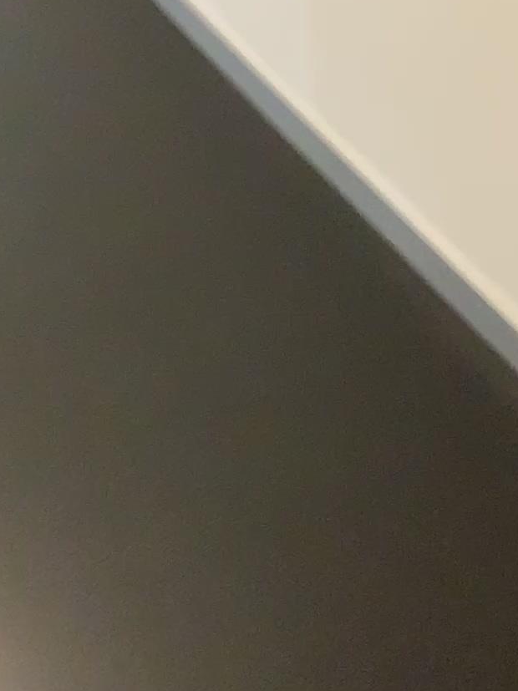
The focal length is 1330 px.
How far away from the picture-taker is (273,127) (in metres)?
2.16

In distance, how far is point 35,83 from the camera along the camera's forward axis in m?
2.33

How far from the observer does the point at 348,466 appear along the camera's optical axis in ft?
5.52

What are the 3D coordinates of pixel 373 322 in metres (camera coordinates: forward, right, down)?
(1.84, 0.16, -0.03)

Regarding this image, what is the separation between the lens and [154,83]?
7.51 ft

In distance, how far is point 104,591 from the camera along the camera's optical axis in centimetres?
159

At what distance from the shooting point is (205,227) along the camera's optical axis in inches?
79.2

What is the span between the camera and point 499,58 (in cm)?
148

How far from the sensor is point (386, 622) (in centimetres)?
152

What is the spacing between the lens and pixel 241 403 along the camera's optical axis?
5.81 feet
